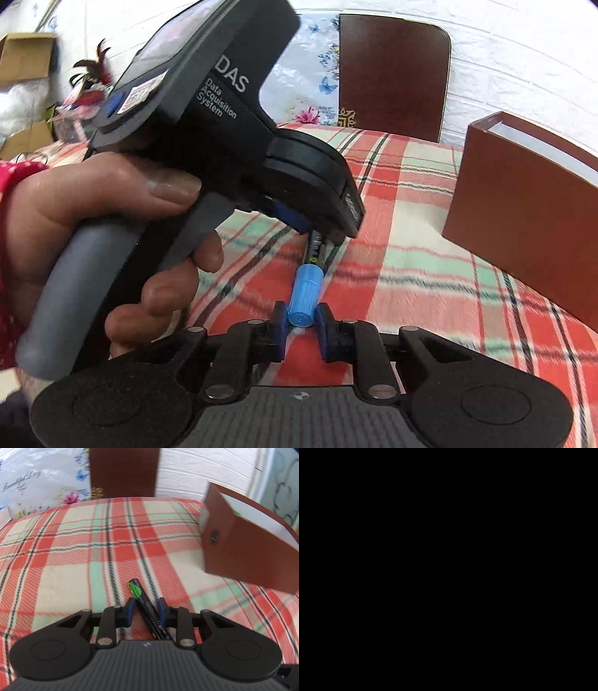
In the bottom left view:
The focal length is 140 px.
Who is nearer to the camera, the brown box at 248,552 or the surface at 129,451?

The brown box at 248,552

Who is nearer to the camera, the surface at 134,513 or the surface at 142,535?

The surface at 142,535

Who is nearer to the camera, the surface at 130,599 or the surface at 139,507?

The surface at 130,599

Guess how far the surface at 77,574 is from the lens. Give it in inches.

7.1 inches

Please verify whether the lens is less than 5 inches from the surface at 78,557.

No

Compute the norm of the vector from the surface at 129,451 to the brown box at 248,552. Give it in inches.

15.4 inches

